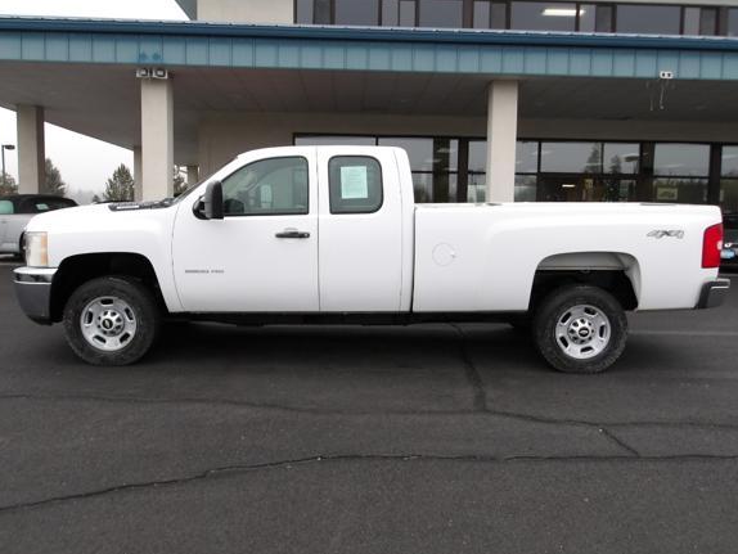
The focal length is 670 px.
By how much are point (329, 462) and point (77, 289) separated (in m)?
3.40

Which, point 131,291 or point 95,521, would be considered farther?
point 131,291

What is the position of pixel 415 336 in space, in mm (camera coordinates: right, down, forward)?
(541, 682, 7764)

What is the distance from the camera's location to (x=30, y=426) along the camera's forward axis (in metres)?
4.59

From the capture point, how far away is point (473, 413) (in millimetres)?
4967

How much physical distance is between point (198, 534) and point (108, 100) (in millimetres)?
17824

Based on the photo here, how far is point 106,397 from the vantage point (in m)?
5.26

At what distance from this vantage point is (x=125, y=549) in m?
3.02

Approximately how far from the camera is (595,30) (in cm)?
1901

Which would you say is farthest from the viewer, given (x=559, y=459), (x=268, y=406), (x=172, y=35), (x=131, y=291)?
(x=172, y=35)

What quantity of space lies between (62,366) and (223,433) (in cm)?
249

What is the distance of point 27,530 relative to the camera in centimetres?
320

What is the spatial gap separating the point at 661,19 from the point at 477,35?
8.89 m

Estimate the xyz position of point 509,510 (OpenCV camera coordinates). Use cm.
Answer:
(72, 119, 342)

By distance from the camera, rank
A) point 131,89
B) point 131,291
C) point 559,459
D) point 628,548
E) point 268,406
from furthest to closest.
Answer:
1. point 131,89
2. point 131,291
3. point 268,406
4. point 559,459
5. point 628,548

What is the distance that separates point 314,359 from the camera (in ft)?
21.6

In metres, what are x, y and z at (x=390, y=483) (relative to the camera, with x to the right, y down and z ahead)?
(0.12, 1.15, 3.73)

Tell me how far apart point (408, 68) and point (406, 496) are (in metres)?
11.3

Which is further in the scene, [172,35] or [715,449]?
[172,35]

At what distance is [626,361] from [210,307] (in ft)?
13.3

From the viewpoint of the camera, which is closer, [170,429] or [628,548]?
[628,548]

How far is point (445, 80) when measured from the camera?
14.6 meters

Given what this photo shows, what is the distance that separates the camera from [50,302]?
242 inches
